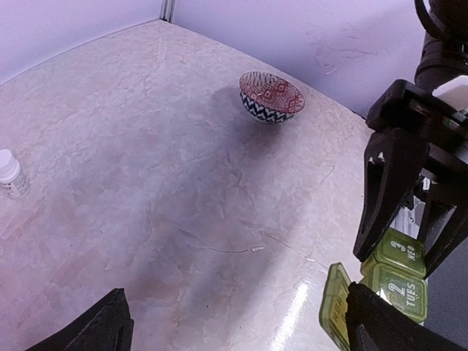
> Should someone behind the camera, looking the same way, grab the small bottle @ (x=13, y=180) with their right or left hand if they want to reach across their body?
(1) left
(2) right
2
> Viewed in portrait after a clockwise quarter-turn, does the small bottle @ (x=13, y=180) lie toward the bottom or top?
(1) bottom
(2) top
2
